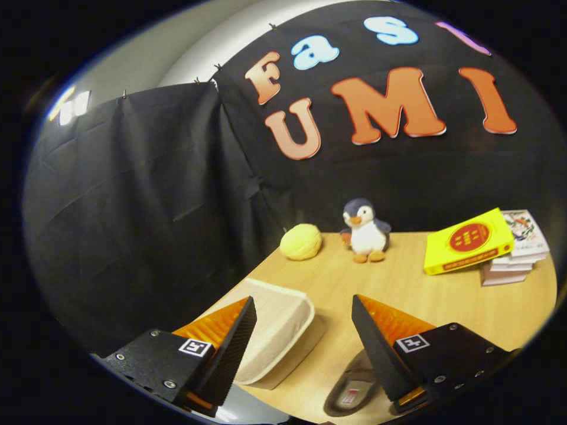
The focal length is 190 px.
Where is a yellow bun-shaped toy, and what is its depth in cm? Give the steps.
Position in the image: (299, 244)
Edges: (280, 242), (321, 242)
Apparent size = 321 - 280 = 41 px
Actual size ≈ 16.1 cm
Depth = focal length × actual size / apparent size = 190 × 16.1 / 41 = 74.6 cm
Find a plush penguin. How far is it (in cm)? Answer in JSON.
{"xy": [364, 235], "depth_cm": 63.0}
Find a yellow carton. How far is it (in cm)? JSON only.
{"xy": [462, 249], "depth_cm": 39.1}
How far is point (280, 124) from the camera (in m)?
0.881
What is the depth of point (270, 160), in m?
1.065
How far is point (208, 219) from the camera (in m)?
0.987
